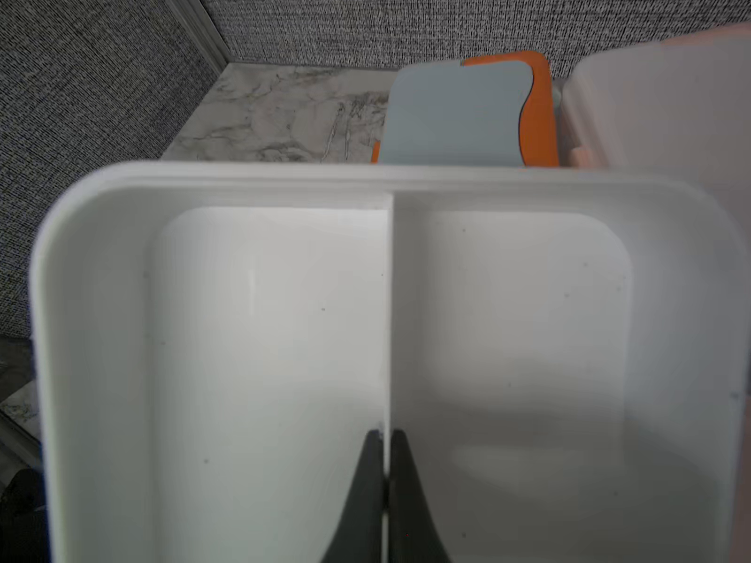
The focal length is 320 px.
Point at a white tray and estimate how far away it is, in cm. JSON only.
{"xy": [268, 309], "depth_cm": 9.8}
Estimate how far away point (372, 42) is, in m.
0.557
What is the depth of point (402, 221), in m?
0.101
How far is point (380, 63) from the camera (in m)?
0.579
